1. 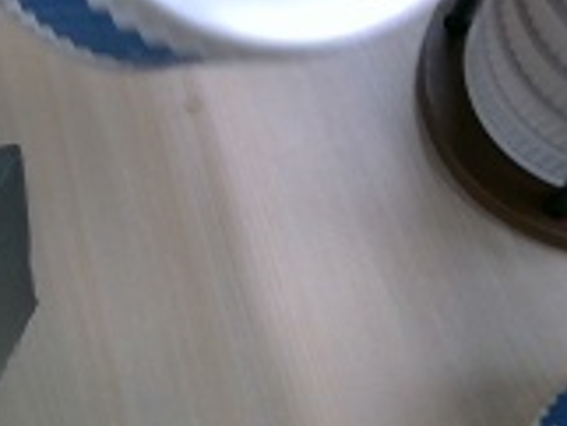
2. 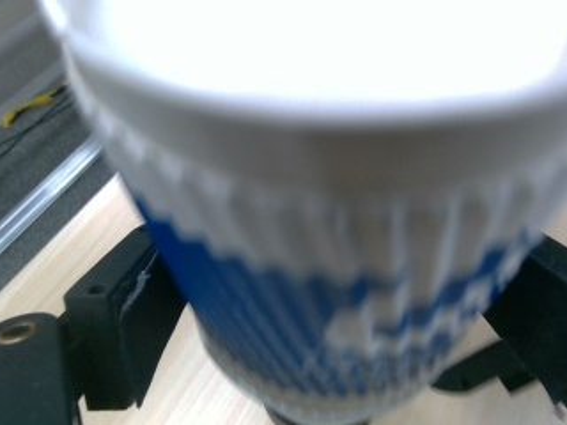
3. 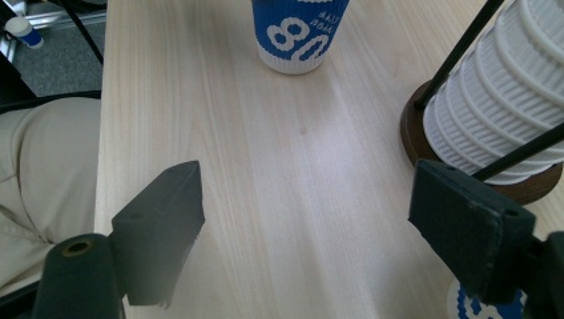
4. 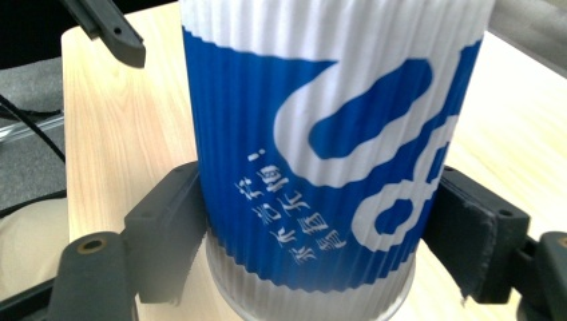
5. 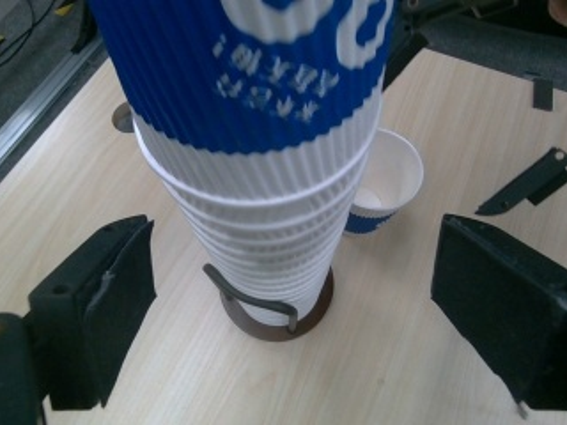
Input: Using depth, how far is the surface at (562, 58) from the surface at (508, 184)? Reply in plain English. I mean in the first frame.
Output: Around 54 mm, point to point.
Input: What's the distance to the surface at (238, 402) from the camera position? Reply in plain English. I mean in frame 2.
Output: It's about 343 mm away.
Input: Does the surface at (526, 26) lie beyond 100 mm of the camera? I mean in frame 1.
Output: Yes
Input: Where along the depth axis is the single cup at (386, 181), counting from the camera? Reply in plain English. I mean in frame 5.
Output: Close to 376 mm.
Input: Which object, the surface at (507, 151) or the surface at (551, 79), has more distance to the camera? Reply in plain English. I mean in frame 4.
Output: The surface at (551, 79), it's more distant.
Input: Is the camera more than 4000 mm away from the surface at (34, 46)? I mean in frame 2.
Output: No
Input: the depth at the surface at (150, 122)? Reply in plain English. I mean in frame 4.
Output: Roughly 351 mm.
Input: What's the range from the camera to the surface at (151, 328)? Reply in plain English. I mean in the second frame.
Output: It's roughly 76 mm from the lens.
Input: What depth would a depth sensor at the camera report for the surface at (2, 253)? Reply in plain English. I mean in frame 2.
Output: Estimated at 1168 mm.
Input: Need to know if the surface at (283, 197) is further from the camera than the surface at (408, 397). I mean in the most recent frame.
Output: No
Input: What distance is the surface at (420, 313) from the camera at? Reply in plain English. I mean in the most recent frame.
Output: Around 365 mm.
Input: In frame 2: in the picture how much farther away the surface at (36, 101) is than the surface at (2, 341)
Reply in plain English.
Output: Roughly 1436 mm.
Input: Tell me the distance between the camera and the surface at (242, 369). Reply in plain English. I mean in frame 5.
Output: Looks like 341 mm.
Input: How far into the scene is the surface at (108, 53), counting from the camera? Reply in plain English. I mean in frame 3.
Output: Approximately 249 mm.
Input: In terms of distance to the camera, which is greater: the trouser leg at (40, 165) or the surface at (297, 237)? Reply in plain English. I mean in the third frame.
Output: It's the trouser leg at (40, 165).
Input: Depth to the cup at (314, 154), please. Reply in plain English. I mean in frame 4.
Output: Looks like 52 mm.
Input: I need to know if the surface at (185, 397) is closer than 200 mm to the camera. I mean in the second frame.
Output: No
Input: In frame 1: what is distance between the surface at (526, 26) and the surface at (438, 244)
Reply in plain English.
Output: approx 73 mm
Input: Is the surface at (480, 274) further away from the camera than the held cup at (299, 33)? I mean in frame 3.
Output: No
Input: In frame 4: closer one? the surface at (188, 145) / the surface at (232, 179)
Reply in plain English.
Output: Looks like the surface at (232, 179).
